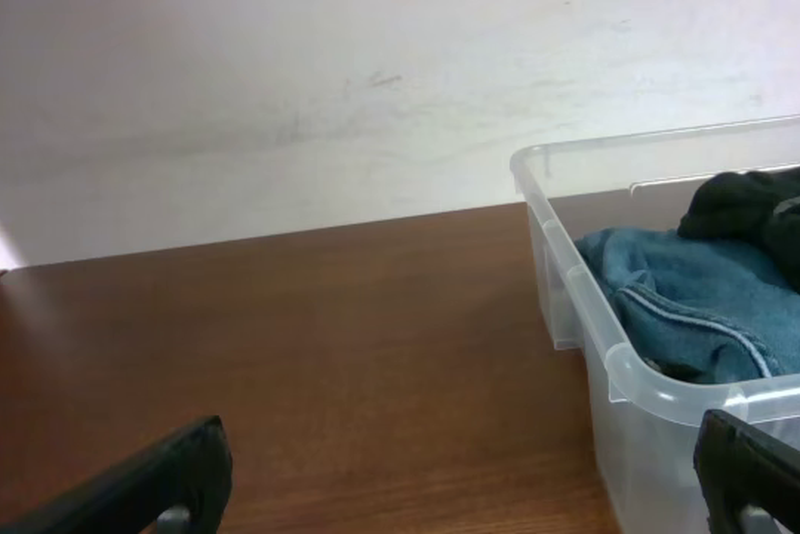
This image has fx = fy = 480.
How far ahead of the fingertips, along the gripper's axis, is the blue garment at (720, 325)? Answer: 9.2 centimetres
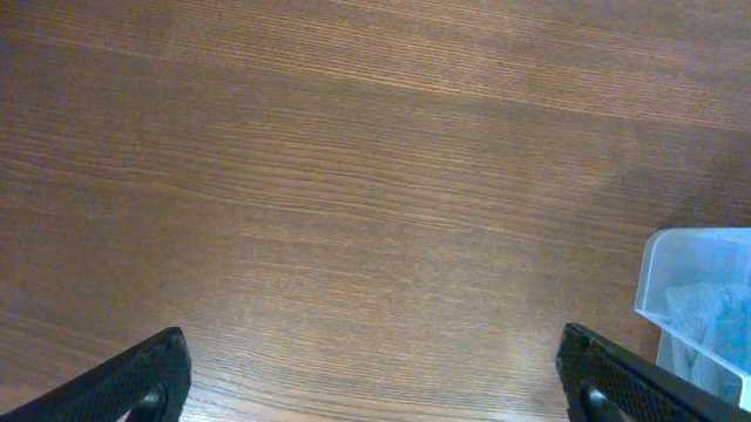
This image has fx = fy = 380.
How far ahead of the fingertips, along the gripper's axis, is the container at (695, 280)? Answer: 17.3 centimetres
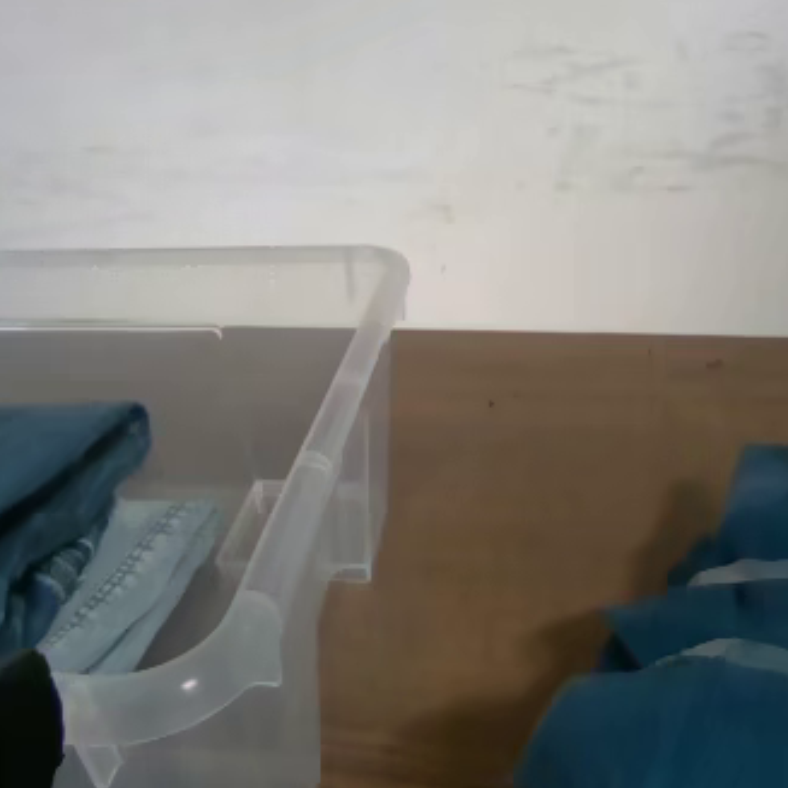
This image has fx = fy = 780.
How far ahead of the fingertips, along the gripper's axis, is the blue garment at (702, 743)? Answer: 7.3 centimetres
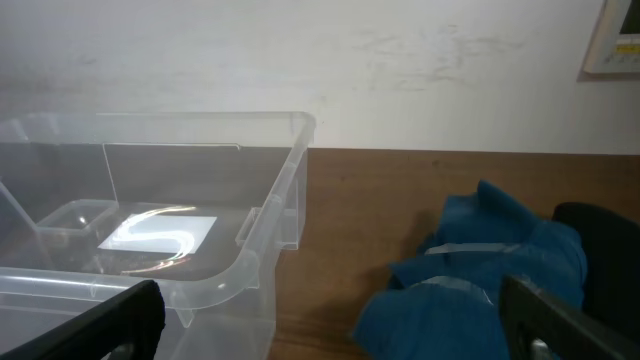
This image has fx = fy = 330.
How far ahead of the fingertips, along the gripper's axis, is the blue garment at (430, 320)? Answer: 7.3 centimetres
